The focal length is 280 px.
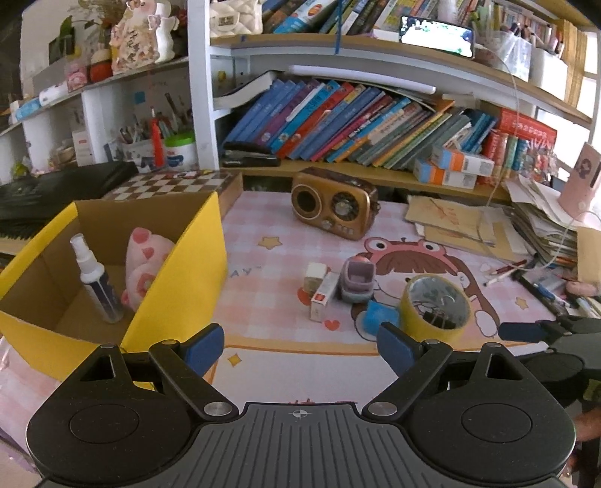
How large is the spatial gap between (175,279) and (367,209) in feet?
0.928

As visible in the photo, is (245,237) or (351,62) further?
(351,62)

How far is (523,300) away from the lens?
32.7cm

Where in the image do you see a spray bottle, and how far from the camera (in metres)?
(96, 282), 0.247 metres

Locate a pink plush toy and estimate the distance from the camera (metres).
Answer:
(145, 263), 0.280 metres

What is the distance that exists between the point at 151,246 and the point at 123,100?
2.468ft

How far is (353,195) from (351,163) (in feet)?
0.876

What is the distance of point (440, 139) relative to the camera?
54.1 cm

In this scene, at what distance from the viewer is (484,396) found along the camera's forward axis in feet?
0.184

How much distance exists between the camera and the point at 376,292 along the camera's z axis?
34.7 centimetres

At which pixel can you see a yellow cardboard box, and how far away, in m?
(180, 270), 0.223 m

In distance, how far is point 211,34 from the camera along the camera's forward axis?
0.397m

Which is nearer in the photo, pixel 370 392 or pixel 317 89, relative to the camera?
pixel 370 392

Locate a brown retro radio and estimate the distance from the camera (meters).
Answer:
(334, 203), 0.414 meters

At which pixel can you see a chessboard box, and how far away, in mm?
[177,186], 494 mm

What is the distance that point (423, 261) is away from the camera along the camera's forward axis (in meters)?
0.401

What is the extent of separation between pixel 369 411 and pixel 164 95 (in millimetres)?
969

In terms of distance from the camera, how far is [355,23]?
1.366 ft

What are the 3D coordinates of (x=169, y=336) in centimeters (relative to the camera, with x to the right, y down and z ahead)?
(-10.4, 6.1, 19.8)

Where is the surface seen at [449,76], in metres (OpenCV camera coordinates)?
(0.369, -0.457, 0.518)

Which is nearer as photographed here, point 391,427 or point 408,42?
point 391,427

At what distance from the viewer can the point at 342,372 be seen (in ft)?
0.844
